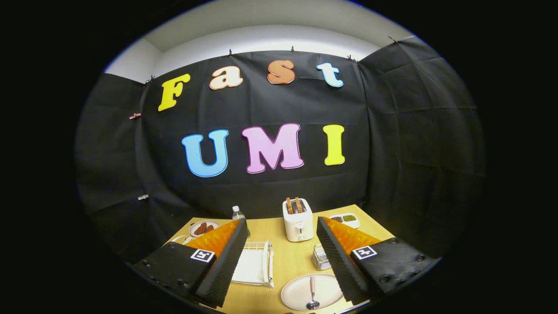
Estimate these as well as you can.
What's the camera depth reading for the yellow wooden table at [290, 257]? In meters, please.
0.458

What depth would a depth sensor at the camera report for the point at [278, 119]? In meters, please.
0.829

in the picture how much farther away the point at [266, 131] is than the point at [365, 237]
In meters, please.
0.741

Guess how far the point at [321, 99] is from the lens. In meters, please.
0.862

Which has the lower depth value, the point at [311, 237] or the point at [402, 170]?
point at [311, 237]

